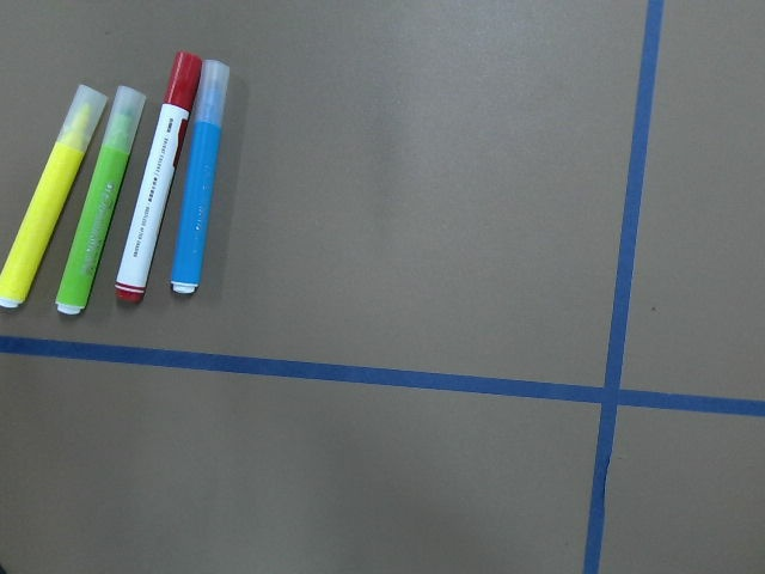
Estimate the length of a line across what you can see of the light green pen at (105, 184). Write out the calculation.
Actual span ≈ 13.5 cm
Edges: (68, 313), (133, 90)
Span in the image = √((133 - 68)² + (313 - 90)²) = 232 px
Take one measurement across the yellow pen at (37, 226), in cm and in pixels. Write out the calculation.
Actual span ≈ 13.5 cm
Edges: (4, 307), (93, 90)
Span in the image = √((93 - 4)² + (307 - 90)²) = 235 px
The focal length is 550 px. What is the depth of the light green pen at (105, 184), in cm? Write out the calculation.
Depth = focal length · actual span / span in the image = 550 · 13.5 / 232 = 32.0 cm
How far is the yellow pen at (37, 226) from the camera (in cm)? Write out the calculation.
Depth = focal length · actual span / span in the image = 550 · 13.5 / 235 = 31.6 cm
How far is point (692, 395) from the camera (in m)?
0.35
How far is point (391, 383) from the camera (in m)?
0.34
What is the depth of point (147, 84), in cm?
32.6
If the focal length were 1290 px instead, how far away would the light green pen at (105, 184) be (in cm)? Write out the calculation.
Depth = focal length · actual span / span in the image = 1290 · 13.5 / 232 = 75.1 cm
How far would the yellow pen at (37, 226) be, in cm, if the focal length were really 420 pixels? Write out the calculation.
Depth = focal length · actual span / span in the image = 420 · 13.5 / 235 = 24.1 cm
